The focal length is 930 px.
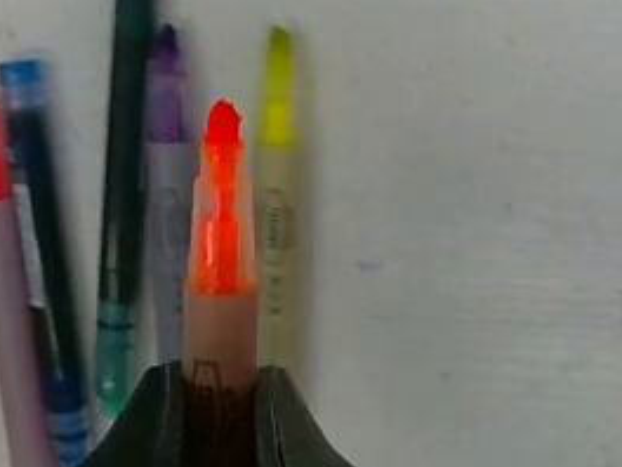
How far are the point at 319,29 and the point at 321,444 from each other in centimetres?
11.8

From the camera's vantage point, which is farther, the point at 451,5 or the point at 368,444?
the point at 368,444

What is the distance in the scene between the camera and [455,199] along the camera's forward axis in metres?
0.211

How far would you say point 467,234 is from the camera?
213 mm

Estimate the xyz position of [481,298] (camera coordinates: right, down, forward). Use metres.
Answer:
(0.039, 0.015, 0.217)

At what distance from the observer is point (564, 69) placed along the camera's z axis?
203 millimetres

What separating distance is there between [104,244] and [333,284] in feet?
0.176

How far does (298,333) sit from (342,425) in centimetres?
2.7

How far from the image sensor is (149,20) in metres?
0.199

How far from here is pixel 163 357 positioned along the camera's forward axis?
0.709 feet

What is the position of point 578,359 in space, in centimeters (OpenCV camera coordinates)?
(6.1, 2.9, 21.9)

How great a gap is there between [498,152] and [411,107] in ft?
0.071

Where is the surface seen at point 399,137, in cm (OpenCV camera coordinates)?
(1.9, -2.1, 20.9)

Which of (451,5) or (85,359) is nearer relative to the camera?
(451,5)

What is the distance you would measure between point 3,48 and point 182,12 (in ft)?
0.141

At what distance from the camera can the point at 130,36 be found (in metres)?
0.199

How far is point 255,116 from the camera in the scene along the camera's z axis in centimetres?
20.9

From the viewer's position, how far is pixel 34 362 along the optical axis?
8.61 inches

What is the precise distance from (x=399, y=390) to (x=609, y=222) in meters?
0.061

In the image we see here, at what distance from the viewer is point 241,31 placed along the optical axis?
205mm
